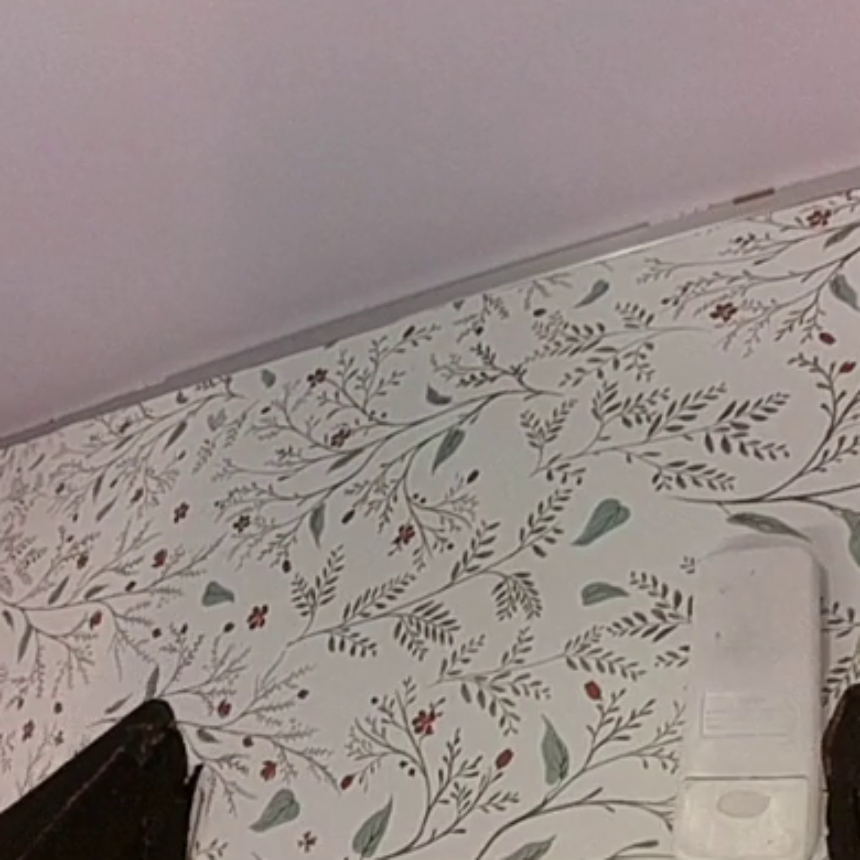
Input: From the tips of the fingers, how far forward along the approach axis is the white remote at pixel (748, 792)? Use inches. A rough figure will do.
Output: ~3 inches
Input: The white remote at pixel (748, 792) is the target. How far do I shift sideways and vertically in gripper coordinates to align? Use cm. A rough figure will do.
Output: 9 centimeters to the right, then 16 centimeters down
